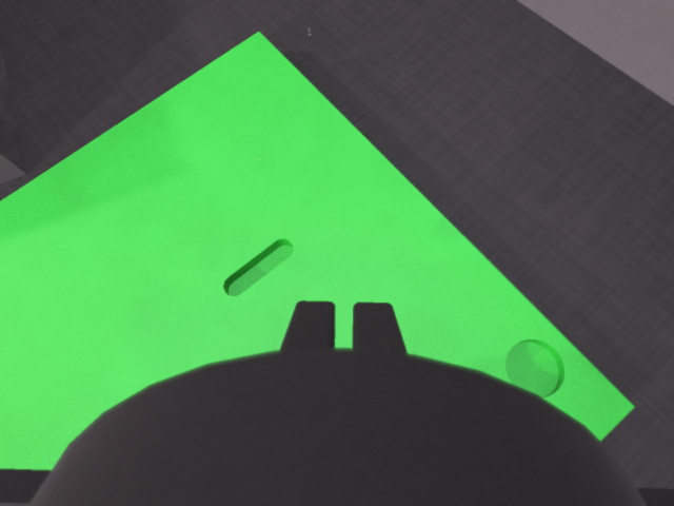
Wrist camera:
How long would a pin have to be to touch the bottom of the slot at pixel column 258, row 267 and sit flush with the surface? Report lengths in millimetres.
6
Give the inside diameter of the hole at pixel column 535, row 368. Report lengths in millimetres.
16
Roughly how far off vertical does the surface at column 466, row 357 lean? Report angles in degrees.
90
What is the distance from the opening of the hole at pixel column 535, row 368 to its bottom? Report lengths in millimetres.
4
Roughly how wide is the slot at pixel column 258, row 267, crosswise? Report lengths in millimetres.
7
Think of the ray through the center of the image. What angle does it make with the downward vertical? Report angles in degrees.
20
